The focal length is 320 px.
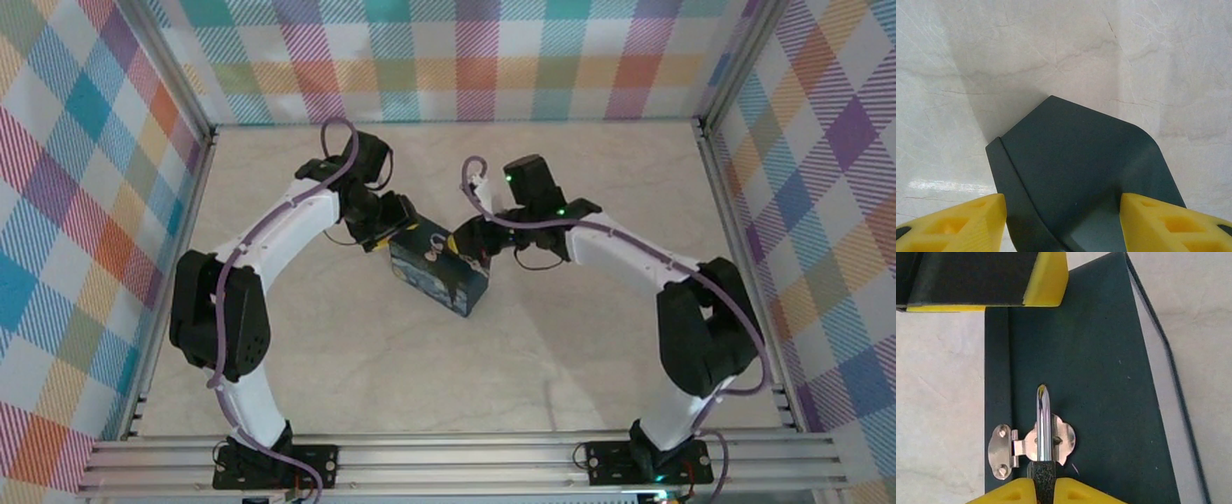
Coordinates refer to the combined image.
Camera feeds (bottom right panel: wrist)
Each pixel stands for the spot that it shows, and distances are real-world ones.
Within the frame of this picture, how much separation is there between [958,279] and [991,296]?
0.012 metres

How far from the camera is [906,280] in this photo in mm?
93

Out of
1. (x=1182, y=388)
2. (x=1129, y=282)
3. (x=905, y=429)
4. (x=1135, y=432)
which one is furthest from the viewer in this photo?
(x=905, y=429)

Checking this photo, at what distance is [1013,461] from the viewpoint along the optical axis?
12.6 cm

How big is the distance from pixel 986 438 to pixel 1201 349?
17.3 centimetres

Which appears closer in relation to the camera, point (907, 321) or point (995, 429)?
point (995, 429)

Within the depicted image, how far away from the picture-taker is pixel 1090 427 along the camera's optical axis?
0.116 meters

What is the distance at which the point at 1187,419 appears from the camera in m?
0.225

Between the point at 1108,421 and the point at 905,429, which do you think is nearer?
the point at 1108,421

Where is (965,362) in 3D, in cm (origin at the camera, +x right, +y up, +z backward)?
(-11.3, 1.7, -35.5)

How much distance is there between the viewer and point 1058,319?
0.140m

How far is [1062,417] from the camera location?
0.405 ft

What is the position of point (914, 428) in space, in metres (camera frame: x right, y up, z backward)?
(-0.179, -0.060, -0.366)

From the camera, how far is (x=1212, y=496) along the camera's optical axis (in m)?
0.205

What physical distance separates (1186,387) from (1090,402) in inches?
5.36

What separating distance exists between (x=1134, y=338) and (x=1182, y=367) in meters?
0.131

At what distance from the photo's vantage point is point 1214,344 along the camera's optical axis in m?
0.231
